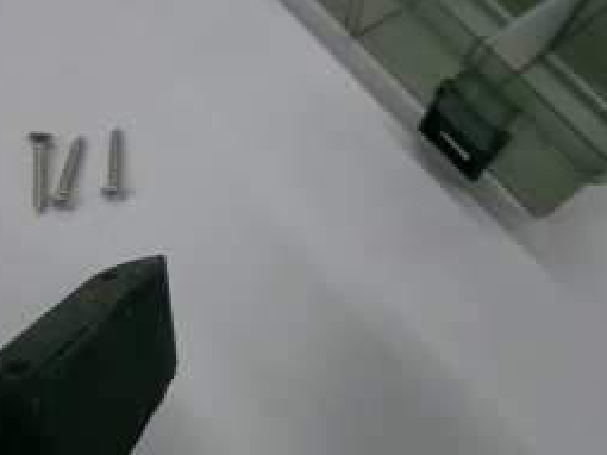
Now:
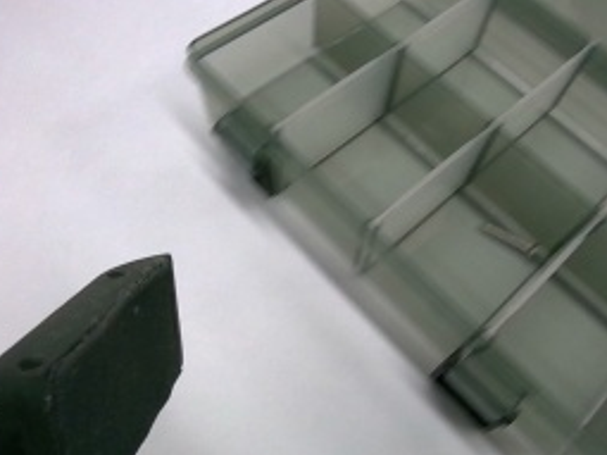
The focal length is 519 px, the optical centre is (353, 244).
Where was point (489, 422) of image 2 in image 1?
[477, 159]
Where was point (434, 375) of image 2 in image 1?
[421, 126]
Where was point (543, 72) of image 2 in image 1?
out of view
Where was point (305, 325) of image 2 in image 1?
[292, 77]
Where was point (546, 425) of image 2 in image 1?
[538, 142]
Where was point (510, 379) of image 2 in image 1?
[505, 91]
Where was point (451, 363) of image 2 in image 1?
[443, 90]
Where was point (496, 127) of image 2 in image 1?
out of view
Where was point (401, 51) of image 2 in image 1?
out of view
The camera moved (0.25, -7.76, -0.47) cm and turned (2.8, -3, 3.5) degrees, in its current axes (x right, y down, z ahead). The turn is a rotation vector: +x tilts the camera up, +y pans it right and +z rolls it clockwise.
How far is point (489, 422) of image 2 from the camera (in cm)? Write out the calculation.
In image 1: (477, 159)
Lens distortion: small
Corrected for the turn = (477, 159) rotated by (-2.8, 3, -3.5) degrees = (500, 176)
Shift in y = 176 - 422 = -246 px
Pixels from centre = 176 - 244 = -68 px
Depth = (focal length * move down - pixels from centre * move ahead) / shift = (519 * (-7.76) - (-68) * (-0.47)) / (-246) = (-4027.44 - 31.96) / (-246) = -4059.4 / (-246) = 16.5 cm
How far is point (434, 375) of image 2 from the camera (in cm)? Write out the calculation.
In image 1: (421, 126)
Lens distortion: small
Corrected for the turn = (421, 126) rotated by (-2.8, 3, -3.5) degrees = (441, 147)
Shift in y = 147 - 375 = -228 px
Pixels from centre = 147 - 244 = -97 px
Depth = (focal length * move down - pixels from centre * move ahead) / shift = (519 * (-7.76) - (-97) * (-0.47)) / (-228) = (-4027.44 - 45.59) / (-228) = -4073.03 / (-228) = 17.9 cm
